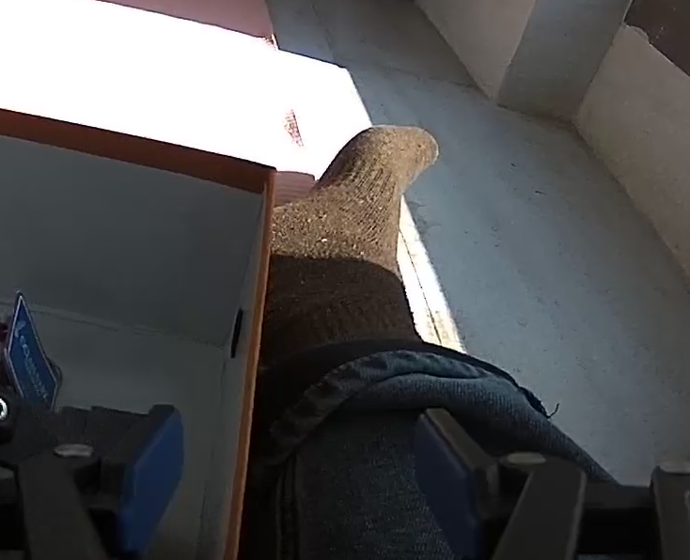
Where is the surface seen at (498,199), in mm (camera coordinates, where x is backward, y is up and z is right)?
(-598, 69, 133)

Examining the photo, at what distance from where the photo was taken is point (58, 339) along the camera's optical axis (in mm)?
333

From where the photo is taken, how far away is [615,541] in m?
0.084

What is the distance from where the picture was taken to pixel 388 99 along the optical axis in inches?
27.53

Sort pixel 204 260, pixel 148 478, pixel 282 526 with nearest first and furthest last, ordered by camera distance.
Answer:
1. pixel 148 478
2. pixel 282 526
3. pixel 204 260

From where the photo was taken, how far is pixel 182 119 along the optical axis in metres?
0.539

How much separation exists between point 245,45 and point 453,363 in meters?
0.530

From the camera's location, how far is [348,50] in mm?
774

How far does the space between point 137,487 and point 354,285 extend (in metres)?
0.241

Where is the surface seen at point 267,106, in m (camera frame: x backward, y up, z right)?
(-0.595, 0.150, -0.066)

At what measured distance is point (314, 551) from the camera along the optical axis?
0.631ft

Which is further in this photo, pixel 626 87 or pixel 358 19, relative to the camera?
pixel 358 19

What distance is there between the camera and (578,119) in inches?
30.83

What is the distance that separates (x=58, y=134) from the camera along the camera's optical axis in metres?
0.275

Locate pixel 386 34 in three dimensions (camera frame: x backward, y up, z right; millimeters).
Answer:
(-853, 310, 55)

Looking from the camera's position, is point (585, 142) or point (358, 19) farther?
point (358, 19)

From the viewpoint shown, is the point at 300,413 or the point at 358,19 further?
the point at 358,19

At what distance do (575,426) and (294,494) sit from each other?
253 mm

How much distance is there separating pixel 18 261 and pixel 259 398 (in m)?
0.156

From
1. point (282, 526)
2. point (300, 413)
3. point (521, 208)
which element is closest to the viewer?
point (282, 526)

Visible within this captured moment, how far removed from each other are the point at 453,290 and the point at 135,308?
8.93 inches

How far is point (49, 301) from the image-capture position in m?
0.338

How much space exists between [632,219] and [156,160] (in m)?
0.514
